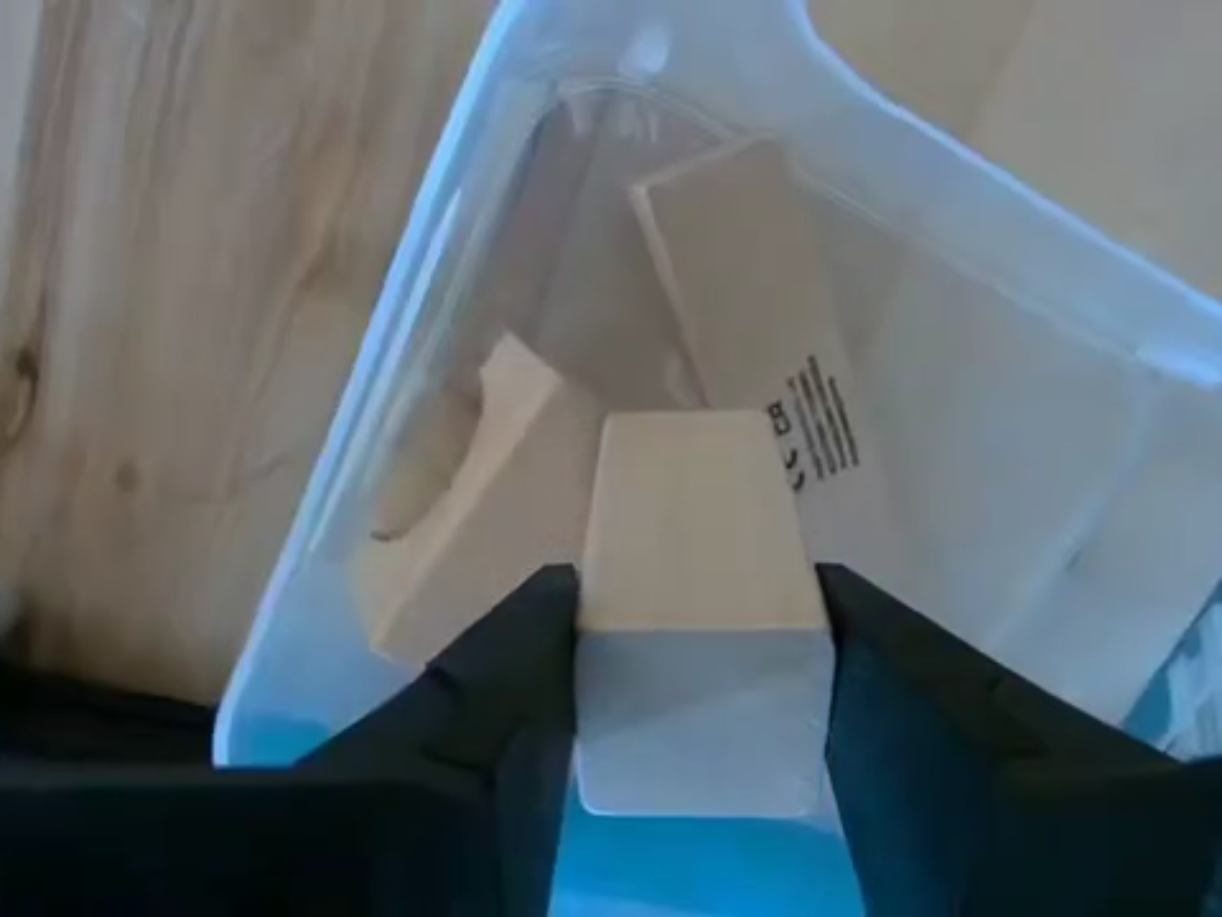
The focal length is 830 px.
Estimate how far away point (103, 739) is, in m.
0.187
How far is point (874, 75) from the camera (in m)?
0.172
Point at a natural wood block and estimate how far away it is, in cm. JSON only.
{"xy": [502, 526], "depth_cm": 15.0}
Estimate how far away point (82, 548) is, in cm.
18.4
